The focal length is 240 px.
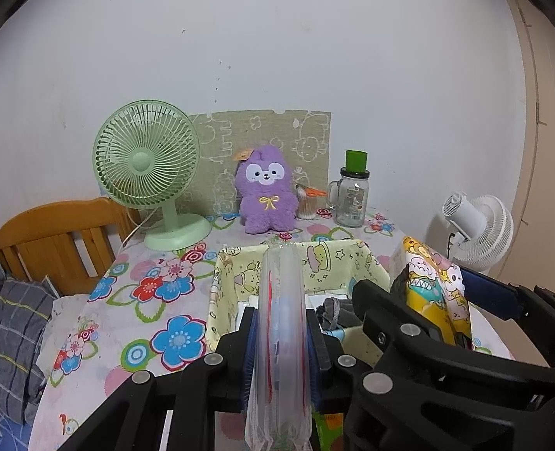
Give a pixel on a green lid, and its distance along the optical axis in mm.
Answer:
(356, 160), 522 mm

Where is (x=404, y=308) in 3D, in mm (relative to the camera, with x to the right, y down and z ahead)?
(48, 30, 76)

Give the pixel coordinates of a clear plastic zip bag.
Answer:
(281, 284)

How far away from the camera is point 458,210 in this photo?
588 mm

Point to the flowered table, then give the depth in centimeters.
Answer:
[131,331], 28.2 centimeters

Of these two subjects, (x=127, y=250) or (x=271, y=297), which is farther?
(x=127, y=250)

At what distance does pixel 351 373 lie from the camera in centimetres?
5.9

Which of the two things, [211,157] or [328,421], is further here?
[211,157]

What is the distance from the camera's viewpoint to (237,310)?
315mm

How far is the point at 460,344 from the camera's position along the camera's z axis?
0.071 metres

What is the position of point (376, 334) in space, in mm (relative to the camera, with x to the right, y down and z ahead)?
(37, 39, 76)

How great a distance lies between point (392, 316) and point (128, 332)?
1.165 ft

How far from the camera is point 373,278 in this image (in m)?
0.267

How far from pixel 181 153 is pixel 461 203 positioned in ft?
2.512

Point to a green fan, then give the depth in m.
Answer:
[147,167], 0.371 m

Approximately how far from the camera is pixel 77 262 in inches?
24.75

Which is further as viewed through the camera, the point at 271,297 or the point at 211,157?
the point at 211,157

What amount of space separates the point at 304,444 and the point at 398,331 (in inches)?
2.09

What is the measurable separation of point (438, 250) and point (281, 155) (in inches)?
30.31

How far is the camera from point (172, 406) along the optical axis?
5.5 cm

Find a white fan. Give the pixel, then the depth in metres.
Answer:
[477, 233], 0.591 metres

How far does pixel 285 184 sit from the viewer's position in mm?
563

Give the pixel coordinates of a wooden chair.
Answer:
(54,237)
